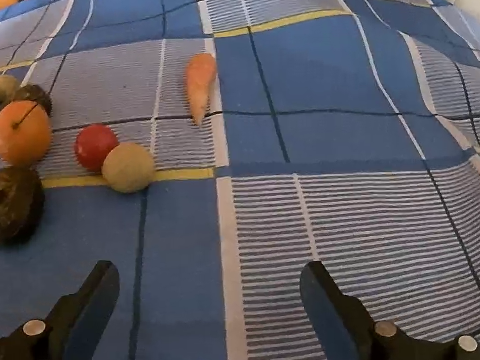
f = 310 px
to get centred horizontally in the frame, the red fruit at 95,140 needs to go right.
Which way the carrot moves to reach the red fruit at 95,140, left or right in the image: left.
Vertical direction in the photo, the red fruit at 95,140 to the carrot: up.
